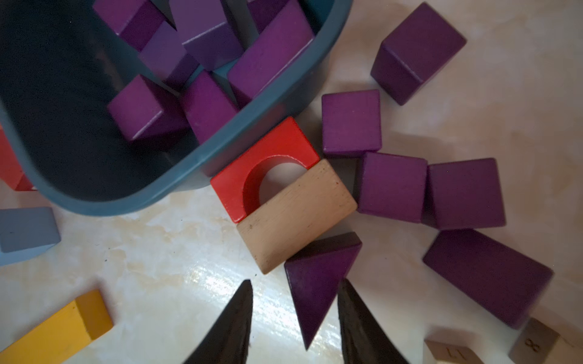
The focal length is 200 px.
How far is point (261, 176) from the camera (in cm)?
13.2
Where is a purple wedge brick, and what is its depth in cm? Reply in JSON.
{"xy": [286, 37], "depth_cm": 11.9}
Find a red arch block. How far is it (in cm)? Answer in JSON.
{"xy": [284, 146], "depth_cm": 11.0}
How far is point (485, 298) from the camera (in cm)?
9.9
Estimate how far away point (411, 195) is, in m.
0.10
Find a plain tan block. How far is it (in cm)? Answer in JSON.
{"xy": [314, 202], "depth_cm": 10.5}
